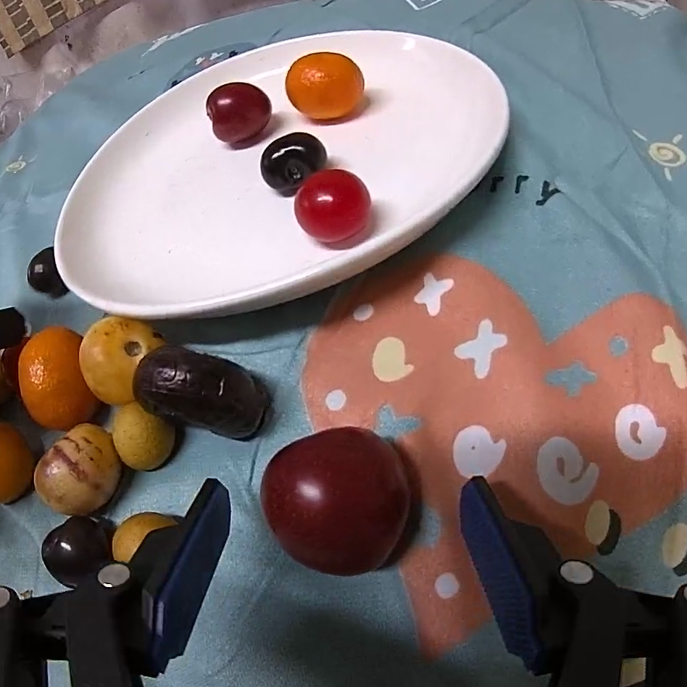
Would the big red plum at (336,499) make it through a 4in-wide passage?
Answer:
yes
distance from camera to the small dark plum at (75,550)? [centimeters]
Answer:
12.9cm
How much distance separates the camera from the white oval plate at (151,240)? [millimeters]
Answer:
220mm
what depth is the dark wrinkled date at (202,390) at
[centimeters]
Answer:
13.4cm
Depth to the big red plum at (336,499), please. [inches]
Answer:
4.3in
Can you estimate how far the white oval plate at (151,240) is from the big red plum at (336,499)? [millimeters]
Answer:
185mm
